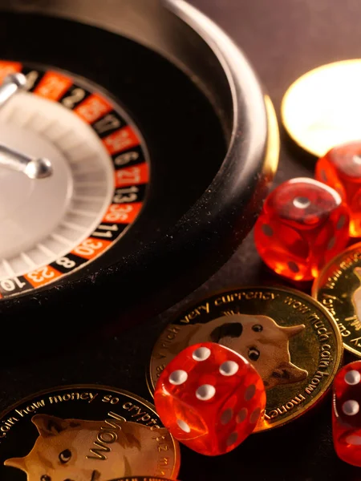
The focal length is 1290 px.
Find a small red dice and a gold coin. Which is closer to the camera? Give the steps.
Small red dice: pixel (209, 398), depth ~ 23.3 cm
Gold coin: pixel (265, 343), depth ~ 26.1 cm
Comparison: 23.3 < 26.1
Answer: small red dice
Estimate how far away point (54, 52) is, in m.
0.334
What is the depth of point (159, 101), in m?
0.319
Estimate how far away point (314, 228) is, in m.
0.269
